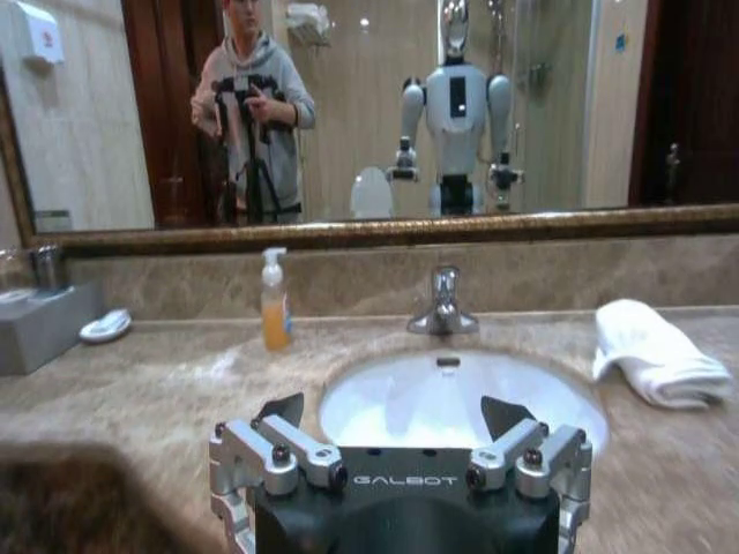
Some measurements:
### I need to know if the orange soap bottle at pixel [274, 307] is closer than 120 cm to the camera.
Yep.

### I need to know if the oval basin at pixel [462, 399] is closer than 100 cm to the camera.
Yep.

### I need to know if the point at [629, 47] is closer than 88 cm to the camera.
Nope.

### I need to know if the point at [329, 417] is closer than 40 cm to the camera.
Nope.

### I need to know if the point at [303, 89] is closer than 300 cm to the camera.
Yep.

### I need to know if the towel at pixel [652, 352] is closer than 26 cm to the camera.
Nope.

